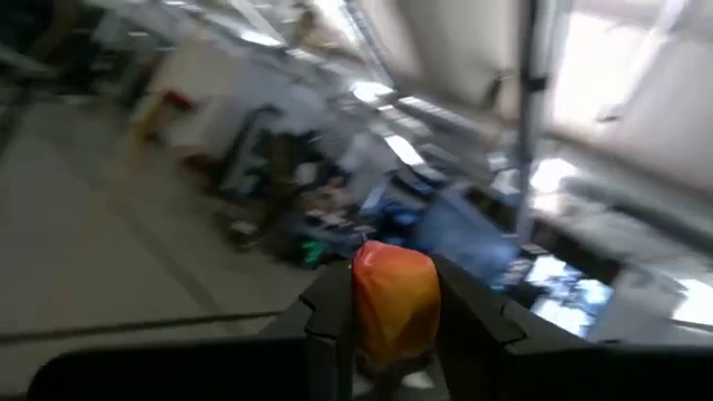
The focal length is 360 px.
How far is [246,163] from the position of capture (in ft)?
16.092

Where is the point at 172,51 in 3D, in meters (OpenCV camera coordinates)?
(-2.471, -2.014, 4.725)

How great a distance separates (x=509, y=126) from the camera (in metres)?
4.192

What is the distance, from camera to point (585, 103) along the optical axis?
3299 millimetres

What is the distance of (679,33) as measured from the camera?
2.378 meters

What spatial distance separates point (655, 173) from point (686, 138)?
1.884 feet

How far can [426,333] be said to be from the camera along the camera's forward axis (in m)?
0.085

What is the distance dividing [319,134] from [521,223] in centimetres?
290.0

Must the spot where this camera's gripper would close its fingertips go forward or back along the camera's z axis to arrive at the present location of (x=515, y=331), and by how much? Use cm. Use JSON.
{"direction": "back", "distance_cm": 4.8}

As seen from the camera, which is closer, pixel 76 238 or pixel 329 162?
pixel 76 238

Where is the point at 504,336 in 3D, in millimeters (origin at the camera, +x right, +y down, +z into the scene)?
(24, 22, 61)

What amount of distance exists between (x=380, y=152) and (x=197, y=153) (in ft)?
8.170

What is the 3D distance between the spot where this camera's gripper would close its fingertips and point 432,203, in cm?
95.7

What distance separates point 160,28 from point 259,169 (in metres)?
2.231

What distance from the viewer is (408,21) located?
352.2 centimetres

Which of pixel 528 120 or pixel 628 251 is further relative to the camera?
pixel 628 251

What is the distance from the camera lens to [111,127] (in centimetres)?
474.2

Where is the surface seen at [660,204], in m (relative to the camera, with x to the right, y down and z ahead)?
(3.001, 0.001, 3.562)

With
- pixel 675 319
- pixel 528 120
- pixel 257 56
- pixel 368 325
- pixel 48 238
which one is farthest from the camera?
pixel 257 56

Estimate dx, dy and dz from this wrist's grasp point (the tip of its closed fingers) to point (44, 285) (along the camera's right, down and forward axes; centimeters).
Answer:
(-180.0, 44.3, 191.8)

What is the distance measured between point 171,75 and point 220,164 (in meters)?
1.318

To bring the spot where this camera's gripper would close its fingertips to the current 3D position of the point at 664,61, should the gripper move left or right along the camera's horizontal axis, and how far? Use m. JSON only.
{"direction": "right", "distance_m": 2.186}

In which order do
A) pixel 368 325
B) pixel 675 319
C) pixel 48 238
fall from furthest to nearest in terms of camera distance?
pixel 675 319
pixel 48 238
pixel 368 325

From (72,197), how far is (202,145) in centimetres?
195.8

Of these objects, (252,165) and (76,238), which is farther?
(252,165)

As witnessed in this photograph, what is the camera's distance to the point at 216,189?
16.192ft

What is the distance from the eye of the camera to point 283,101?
4935mm
